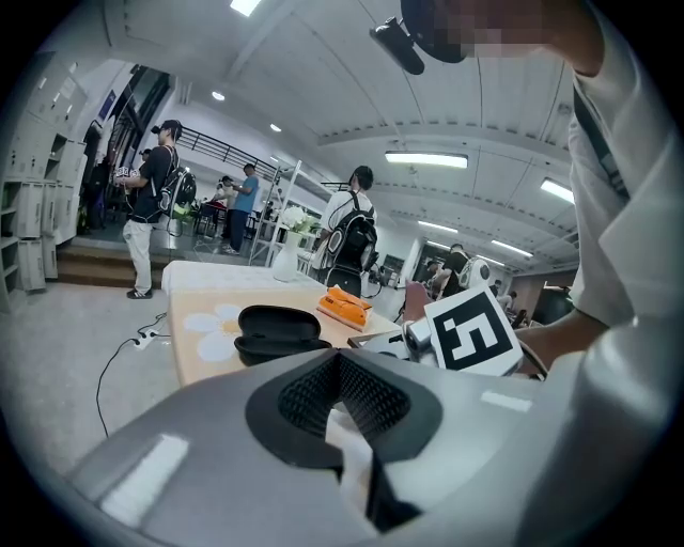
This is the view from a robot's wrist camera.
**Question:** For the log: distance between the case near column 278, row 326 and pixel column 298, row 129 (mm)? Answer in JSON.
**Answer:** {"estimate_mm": 3335}

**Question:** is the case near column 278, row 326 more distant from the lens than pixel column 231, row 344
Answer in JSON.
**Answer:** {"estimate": true}

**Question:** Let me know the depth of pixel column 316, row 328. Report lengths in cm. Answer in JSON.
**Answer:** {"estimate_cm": 33.3}

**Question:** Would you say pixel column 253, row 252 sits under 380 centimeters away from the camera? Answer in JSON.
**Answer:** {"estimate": true}

